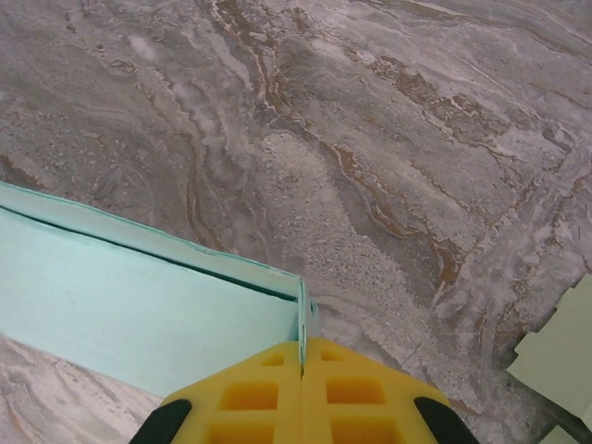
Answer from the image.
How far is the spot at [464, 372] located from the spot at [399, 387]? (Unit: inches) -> 7.2 in
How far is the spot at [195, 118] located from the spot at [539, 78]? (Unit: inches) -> 11.4 in
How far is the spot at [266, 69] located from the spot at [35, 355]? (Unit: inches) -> 10.1 in
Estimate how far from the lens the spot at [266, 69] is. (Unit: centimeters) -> 29.5 cm
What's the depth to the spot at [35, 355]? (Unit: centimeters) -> 21.0 cm
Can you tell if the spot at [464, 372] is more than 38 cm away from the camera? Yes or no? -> no
